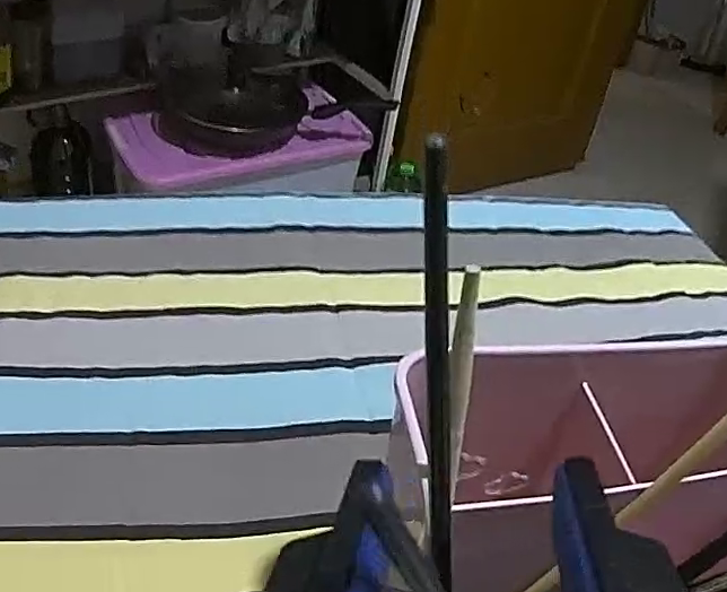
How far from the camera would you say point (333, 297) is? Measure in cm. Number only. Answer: 44.5
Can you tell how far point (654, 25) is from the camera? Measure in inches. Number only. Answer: 127.9
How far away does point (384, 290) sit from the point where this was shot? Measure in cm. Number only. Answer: 46.2
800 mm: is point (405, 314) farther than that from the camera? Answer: No.
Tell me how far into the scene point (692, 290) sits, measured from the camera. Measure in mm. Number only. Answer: 511
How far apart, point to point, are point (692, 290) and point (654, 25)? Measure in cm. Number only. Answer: 333.4
